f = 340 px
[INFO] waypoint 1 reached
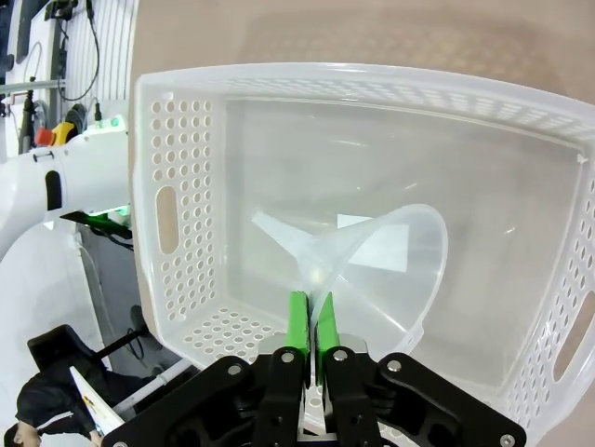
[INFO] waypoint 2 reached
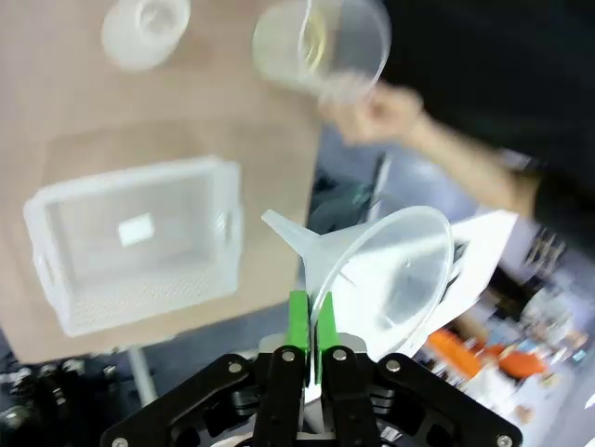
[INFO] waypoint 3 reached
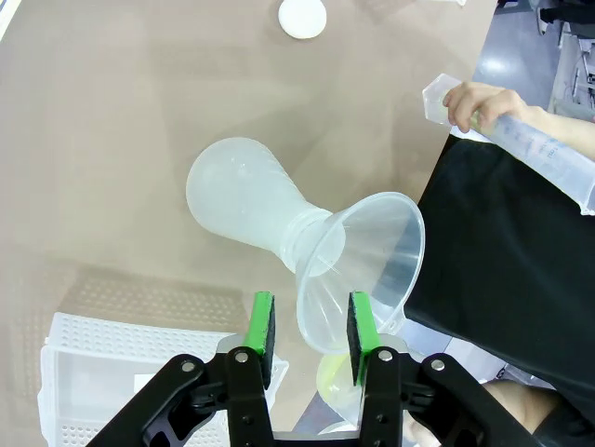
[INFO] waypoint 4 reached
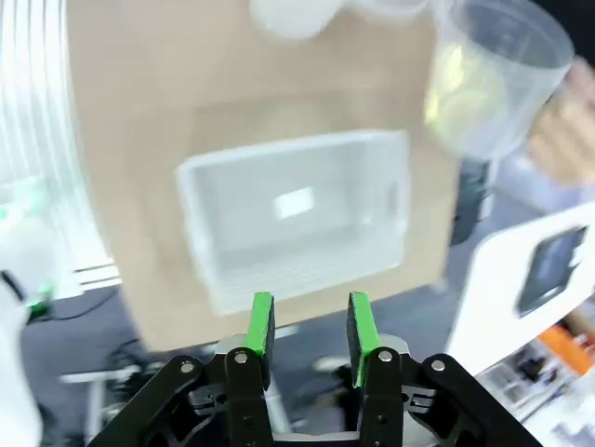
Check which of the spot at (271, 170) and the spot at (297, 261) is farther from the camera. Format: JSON {"result": "spot at (297, 261)"}
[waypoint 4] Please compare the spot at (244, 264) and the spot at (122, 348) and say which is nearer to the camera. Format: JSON {"result": "spot at (244, 264)"}
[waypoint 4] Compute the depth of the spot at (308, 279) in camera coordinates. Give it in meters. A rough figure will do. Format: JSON {"result_m": 0.49}
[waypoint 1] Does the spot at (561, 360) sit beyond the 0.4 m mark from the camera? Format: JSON {"result": false}
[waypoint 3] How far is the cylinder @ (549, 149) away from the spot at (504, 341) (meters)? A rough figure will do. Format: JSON {"result_m": 0.30}
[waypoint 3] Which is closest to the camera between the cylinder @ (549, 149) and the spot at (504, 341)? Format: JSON {"result": "cylinder @ (549, 149)"}
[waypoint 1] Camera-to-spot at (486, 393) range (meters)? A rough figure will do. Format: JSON {"result_m": 0.21}
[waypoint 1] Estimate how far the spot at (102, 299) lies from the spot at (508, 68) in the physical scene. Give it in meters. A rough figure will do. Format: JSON {"result_m": 2.93}
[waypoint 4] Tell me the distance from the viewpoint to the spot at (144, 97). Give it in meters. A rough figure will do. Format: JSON {"result_m": 0.36}
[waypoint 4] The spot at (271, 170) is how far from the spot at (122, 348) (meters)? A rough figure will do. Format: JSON {"result_m": 1.50}
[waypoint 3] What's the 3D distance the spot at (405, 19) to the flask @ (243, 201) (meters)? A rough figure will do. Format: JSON {"result_m": 0.35}
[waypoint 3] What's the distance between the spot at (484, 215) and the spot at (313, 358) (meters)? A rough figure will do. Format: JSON {"result_m": 0.36}
